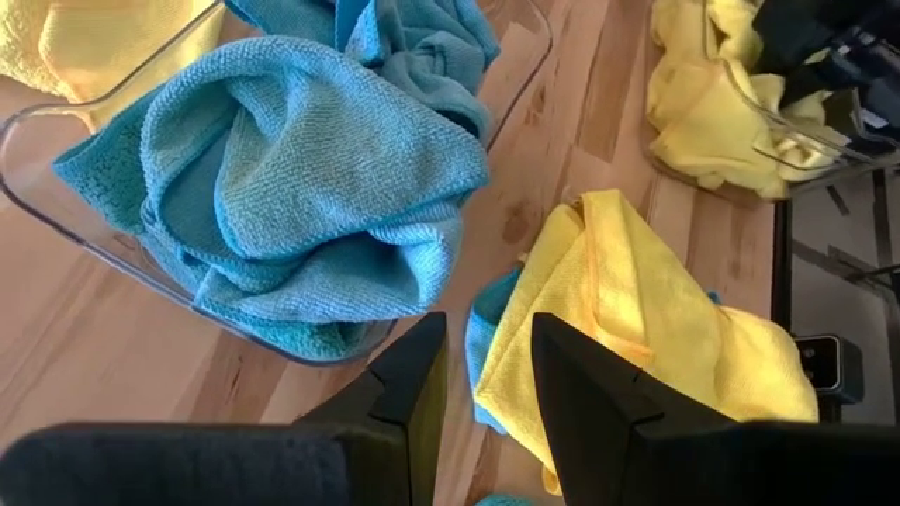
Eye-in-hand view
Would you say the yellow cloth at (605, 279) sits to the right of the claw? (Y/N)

Y

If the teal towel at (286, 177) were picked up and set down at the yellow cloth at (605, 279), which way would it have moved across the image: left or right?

Right

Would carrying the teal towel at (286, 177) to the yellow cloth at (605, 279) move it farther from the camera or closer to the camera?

Farther

